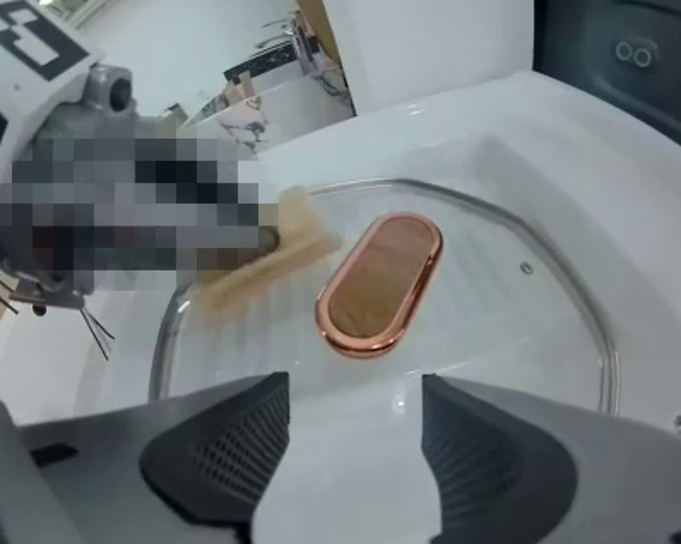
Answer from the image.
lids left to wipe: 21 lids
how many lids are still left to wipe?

there are 21 lids left to wipe.

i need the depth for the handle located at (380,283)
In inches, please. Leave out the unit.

4.1

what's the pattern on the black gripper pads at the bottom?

a fine crosshatched grid

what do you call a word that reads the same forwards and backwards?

it's called a palindrome.

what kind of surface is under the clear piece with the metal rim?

a glossy white surface

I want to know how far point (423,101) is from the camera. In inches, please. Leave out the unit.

9.7

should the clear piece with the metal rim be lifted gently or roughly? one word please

gently

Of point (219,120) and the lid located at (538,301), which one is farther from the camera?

point (219,120)

